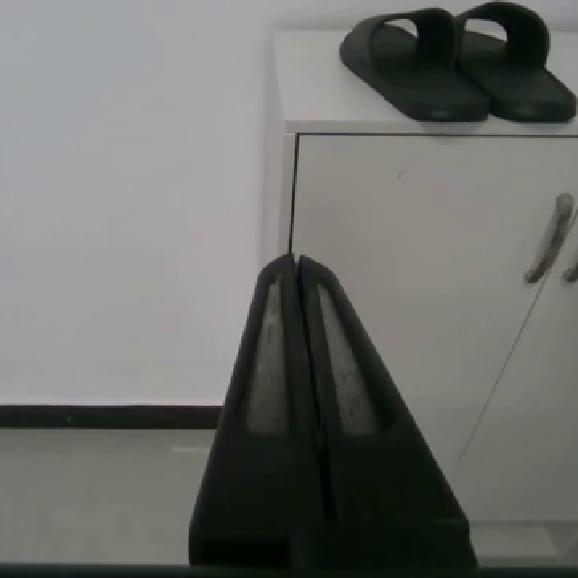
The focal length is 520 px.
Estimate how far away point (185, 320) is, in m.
0.805
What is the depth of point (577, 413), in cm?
57.7
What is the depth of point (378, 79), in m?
0.384
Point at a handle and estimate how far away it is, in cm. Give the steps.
Pixel: (564, 201)
Edge pixels: (535, 281), (570, 195)
Size in the image = sqrt((570 - 535)^2 + (281 - 195)^2) = 93 px
True size: about 7.7 cm
Depth = focal length * true size / size in the image = 520 * 7.7 / 93 = 43.1 cm
